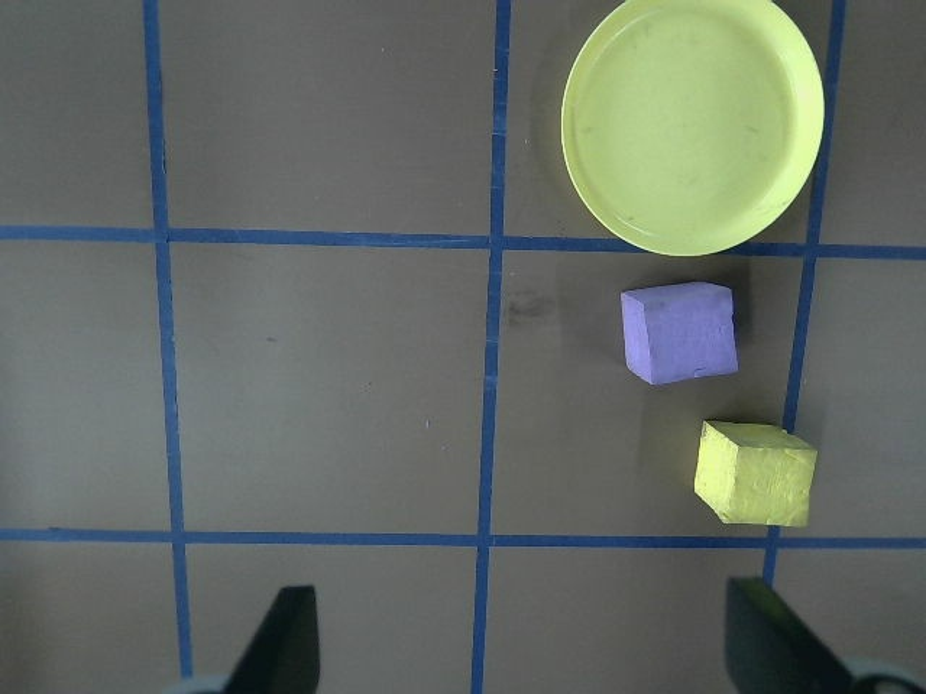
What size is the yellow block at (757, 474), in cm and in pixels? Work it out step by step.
Real size ≈ 8.1 cm
Edges: (697, 469), (811, 479)
Size in pixels = √((811 - 697)² + (479 - 469)²) = 114 px
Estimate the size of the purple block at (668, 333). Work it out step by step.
Real size ≈ 7.5 cm
Edges: (625, 338), (733, 326)
Size in pixels = √((733 - 625)² + (338 - 326)²) = 109 px
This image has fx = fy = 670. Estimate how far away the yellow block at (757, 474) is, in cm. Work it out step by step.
Depth = focal length × real size / size in pixels = 670 × 8.1 / 114 = 47.6 cm
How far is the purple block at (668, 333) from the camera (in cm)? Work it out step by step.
Depth = focal length × real size / size in pixels = 670 × 7.5 / 109 = 46.1 cm
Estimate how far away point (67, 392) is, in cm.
50.8
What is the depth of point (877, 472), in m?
0.54
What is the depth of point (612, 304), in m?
0.51
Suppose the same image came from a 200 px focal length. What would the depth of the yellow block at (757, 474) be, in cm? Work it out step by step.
Depth = focal length × real size / size in pixels = 200 × 8.1 / 114 = 14.2 cm
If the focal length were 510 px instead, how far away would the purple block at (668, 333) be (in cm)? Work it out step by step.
Depth = focal length × real size / size in pixels = 510 × 7.5 / 109 = 35.1 cm
